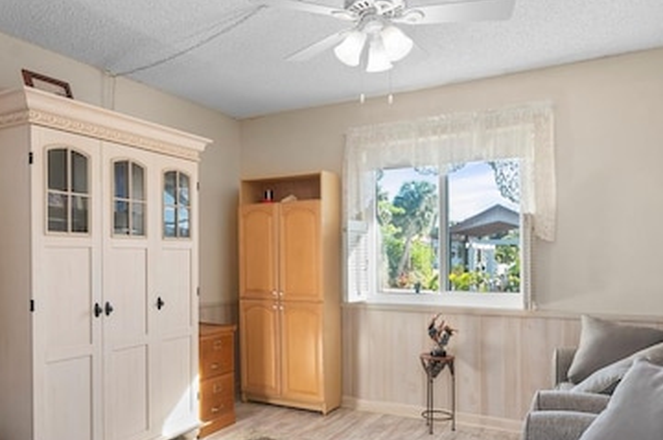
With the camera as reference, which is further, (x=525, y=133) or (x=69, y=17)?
(x=525, y=133)

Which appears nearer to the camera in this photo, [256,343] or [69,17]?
[69,17]

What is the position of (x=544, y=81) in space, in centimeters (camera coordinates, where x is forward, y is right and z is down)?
(400, 144, -93)

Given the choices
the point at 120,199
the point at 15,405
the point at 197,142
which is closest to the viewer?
the point at 15,405

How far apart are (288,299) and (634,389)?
9.50ft

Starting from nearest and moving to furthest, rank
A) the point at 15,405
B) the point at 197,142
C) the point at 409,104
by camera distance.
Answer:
the point at 15,405, the point at 197,142, the point at 409,104

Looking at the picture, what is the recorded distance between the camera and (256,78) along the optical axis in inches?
156

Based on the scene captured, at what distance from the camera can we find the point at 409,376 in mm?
4238

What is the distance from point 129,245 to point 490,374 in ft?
8.76

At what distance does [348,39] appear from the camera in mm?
2618

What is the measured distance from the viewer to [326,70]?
3873 millimetres

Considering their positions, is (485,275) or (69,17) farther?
(485,275)

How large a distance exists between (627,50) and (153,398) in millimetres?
3695

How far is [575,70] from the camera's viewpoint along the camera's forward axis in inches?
154

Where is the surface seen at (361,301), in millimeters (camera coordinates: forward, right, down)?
(4441, 233, 669)

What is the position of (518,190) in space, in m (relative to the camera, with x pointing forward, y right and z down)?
(4.06, 1.31, -0.20)

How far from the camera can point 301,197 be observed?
15.5 feet

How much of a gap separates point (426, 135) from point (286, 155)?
1.26 m

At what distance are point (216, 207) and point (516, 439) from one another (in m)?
2.95

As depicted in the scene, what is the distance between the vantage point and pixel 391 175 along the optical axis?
4.52 m

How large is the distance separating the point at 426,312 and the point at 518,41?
195cm

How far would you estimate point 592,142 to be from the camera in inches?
152

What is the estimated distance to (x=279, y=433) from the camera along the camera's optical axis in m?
3.70
